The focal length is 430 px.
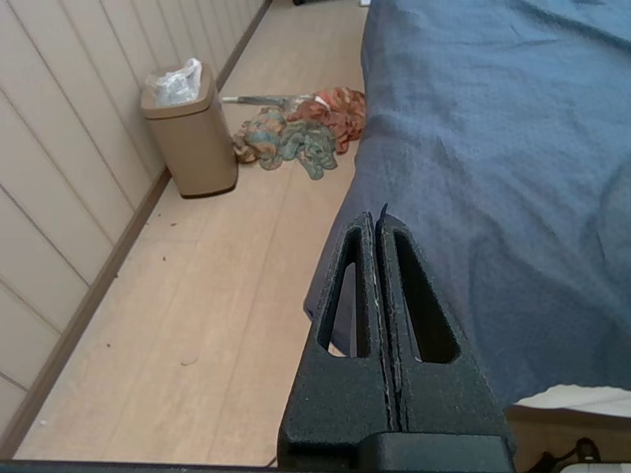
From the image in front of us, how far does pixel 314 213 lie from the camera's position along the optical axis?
1144 millimetres

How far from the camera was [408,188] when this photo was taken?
373 mm

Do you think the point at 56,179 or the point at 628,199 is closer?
the point at 628,199

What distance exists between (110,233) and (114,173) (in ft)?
0.492

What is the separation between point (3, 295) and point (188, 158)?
1.667 feet

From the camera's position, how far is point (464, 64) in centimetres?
45.0

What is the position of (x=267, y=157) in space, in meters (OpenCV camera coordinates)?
(-0.142, -0.234, 1.287)

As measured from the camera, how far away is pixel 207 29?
4.720ft

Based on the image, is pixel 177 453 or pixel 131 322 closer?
pixel 177 453

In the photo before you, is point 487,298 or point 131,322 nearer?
point 487,298

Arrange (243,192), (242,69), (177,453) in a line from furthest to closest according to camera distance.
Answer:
(242,69), (243,192), (177,453)

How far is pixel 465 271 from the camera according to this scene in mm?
340

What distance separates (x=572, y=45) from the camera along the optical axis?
449mm

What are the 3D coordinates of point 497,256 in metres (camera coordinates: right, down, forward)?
(0.145, 0.016, 0.335)

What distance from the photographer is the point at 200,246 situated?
111.8cm

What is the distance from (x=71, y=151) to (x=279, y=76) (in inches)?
32.79

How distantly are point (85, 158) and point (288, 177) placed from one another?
20.24 inches

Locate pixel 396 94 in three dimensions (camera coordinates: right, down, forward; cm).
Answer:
(8.9, -15.6, 46.5)

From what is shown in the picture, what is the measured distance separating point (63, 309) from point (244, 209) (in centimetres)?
48.5

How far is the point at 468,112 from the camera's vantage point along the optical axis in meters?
0.396

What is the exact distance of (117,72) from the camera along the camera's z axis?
1.048m

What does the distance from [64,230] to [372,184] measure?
0.803m

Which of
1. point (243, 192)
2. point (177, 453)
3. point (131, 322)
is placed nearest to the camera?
point (177, 453)
